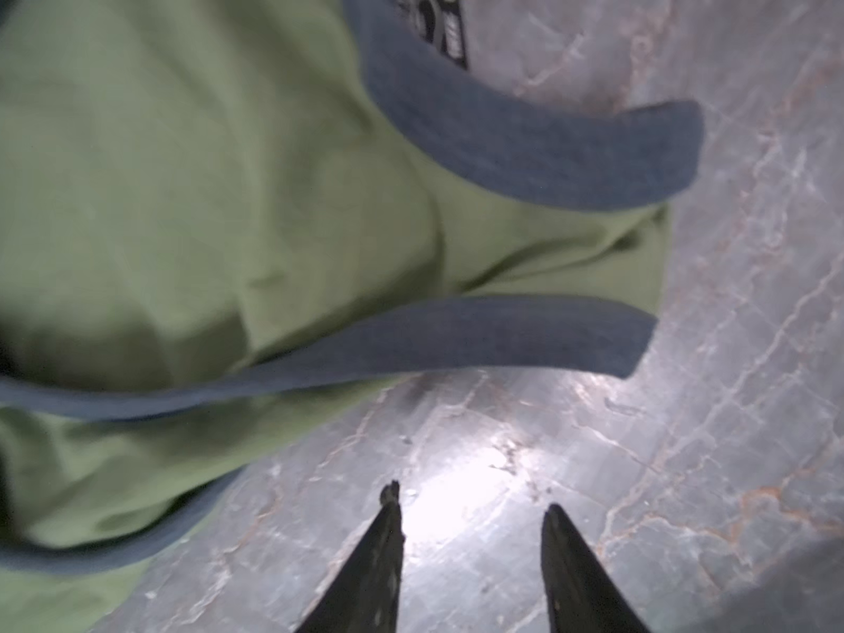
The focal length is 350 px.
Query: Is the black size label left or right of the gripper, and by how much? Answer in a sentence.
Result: To be in line with the black size label, the fingertips should slide 0.006 metres to the left.
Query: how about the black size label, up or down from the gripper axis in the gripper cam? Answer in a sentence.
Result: Seen from the hand camera, aiming at the black size label calls for a shift up.
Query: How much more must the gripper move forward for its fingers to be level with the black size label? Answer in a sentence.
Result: Measured along the approach axis, the fingertips are short of the black size label by 0.070 metres.
